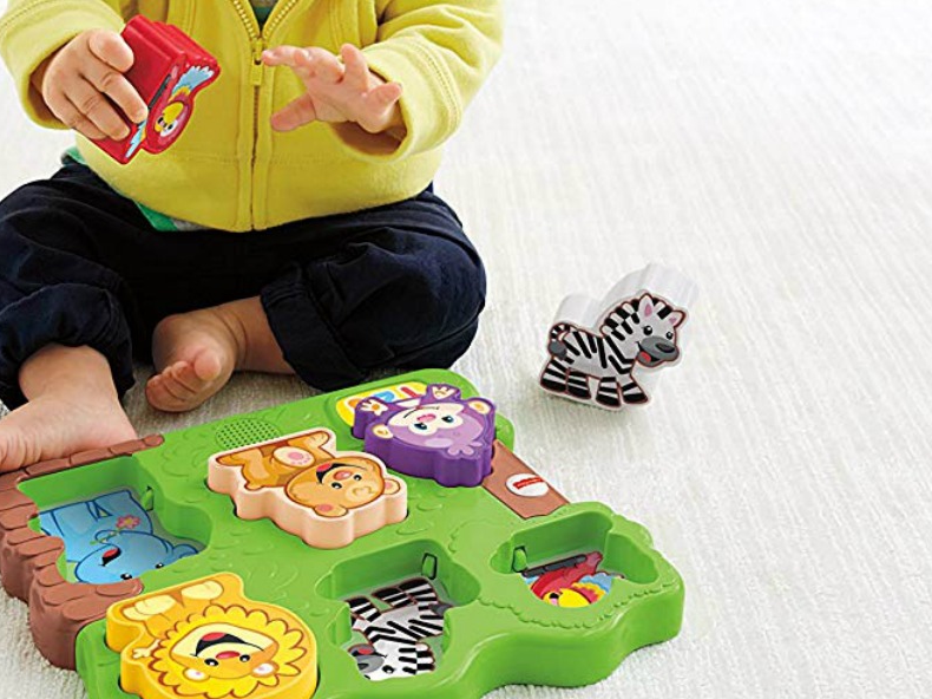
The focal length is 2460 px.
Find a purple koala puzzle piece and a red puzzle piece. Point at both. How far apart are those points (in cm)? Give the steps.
Purple koala puzzle piece: at (431, 435), depth ≈ 111.0 cm
Red puzzle piece: at (161, 85), depth ≈ 108.6 cm
Offset across the image ≈ 19.7 cm
Depth offset = 111.0 - 108.6 = 2.4 cm
Straight-line distance = √(offset across the image² + depth offset²) = √(19.7² + 2.4²) = 19.8 cm
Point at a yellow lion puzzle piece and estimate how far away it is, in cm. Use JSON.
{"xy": [212, 657], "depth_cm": 96.8}
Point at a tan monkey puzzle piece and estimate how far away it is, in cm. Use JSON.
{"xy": [309, 488], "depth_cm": 107.5}
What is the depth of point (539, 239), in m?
1.416
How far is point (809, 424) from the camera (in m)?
1.199
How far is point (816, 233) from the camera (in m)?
1.430
